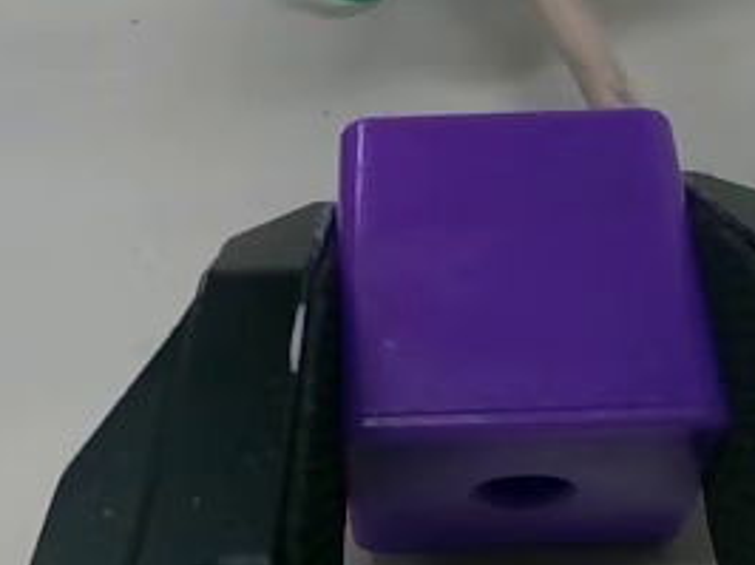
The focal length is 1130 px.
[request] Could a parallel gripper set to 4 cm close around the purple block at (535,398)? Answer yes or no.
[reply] yes
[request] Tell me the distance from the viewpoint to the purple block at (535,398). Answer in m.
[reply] 0.078 m
